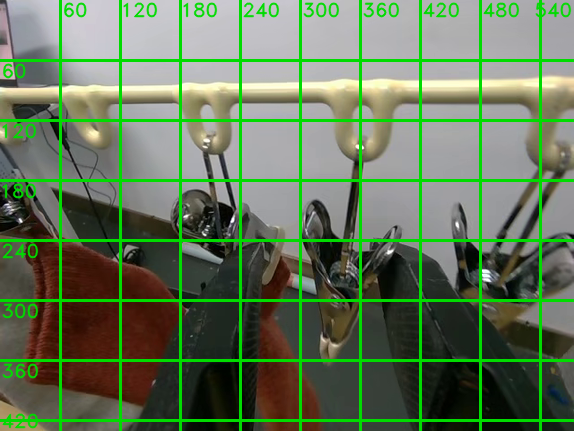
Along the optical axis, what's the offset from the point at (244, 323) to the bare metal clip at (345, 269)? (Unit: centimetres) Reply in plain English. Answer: By about 3.0 centimetres.
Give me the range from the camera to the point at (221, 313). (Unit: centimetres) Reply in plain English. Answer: I'd estimate 6.7 centimetres.
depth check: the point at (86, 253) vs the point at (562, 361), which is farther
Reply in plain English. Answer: The farther one is the point at (562, 361).
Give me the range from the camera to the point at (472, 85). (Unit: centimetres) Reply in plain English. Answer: The depth is 7.9 centimetres.
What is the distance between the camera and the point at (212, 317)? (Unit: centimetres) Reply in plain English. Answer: It's 6.7 centimetres away.
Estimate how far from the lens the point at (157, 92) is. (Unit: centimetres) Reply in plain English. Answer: I'd estimate 10.4 centimetres.
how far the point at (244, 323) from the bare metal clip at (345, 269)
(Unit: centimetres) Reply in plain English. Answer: ~3.9 centimetres
